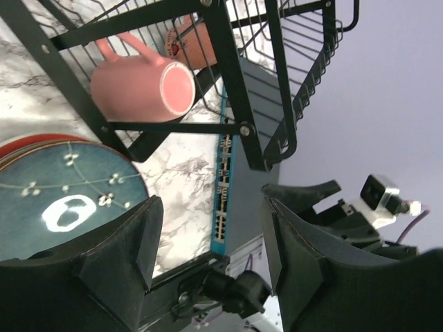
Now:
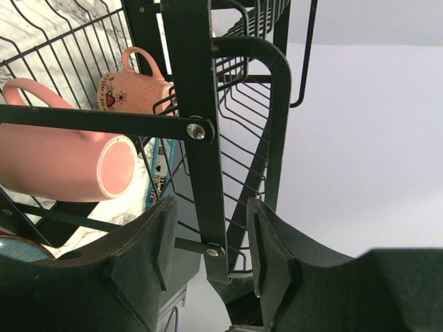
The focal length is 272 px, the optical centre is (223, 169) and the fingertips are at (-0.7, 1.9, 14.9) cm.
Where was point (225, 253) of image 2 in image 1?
[255, 131]
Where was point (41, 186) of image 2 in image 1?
[124, 109]
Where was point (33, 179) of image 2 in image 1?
[119, 105]
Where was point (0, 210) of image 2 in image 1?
[99, 128]
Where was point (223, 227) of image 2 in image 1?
[250, 107]
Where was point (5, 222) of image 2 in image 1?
[103, 137]
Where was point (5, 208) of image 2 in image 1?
[103, 126]
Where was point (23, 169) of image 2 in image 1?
[112, 97]
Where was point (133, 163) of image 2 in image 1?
[191, 89]
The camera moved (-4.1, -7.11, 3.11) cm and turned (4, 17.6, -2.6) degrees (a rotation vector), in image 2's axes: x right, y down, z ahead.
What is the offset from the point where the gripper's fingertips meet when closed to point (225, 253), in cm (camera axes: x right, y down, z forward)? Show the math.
In image 1: (255, 131)
Lens distortion: small
Without the rotation = (255, 131) rotated by (-4, -17.6, 2.6) degrees = (172, 150)
Disparity in y = 150 - 253 = -103 px
Pixels from centre = 150 - 169 = -19 px
Depth = (focal length * move down - pixels from centre * move ahead) / disparity = (272 * (-7.11) - (-19) * 3.11) / (-103) = (-1933.92 - (-59.09)) / (-103) = -1874.83 / (-103) = 18.2 cm
Right of the camera = (x - centre x) * depth / focal length = (225 - 223) * 18.2 / 272 = 0.1 cm
Down from the camera = (y - centre y) * depth / focal length = (253 - 169) * 18.2 / 272 = 5.6 cm
Offset = (right, down, depth) - fingertips = (0.1, 5.6, 18.2) - (-0.7, 1.9, 14.9) = (0.8, 3.7, 3.3) cm
If I closed now, would that point be between the fingertips? no
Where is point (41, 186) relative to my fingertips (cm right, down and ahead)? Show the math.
In image 1: (124, 109)
Lens distortion: small
Without the rotation = (124, 109) rotated by (-4, -17.6, 2.6) degrees = (19, 113)
Disparity in y = 113 - 186 = -73 px
Pixels from centre = 113 - 169 = -56 px
Depth = (focal length * move down - pixels from centre * move ahead) / disparity = (272 * (-7.11) - (-56) * 3.11) / (-73) = (-1933.92 - (-174.16)) / (-73) = -1759.76 / (-73) = 24.1 cm
Right of the camera ~ -16.4 cm
Down from the camera ~ 1.5 cm
Offset = (right, down, depth) - fingertips = (-16.4, 1.5, 24.1) - (-0.7, 1.9, 14.9) = (-15.7, -0.4, 9.2) cm
If I closed now, would that point be between the fingertips? no
